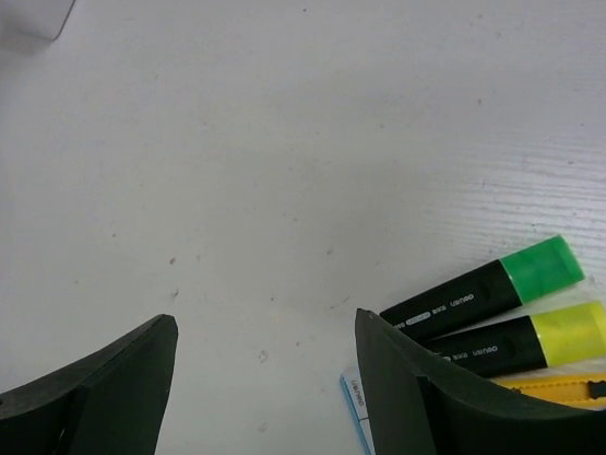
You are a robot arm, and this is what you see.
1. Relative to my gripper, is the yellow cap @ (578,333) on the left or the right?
right
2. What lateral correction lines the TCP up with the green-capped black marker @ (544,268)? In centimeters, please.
14.1 cm right
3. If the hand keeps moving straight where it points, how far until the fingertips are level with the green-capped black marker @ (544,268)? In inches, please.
approx. 2.3 in
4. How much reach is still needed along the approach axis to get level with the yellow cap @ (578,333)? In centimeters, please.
approx. 2.7 cm
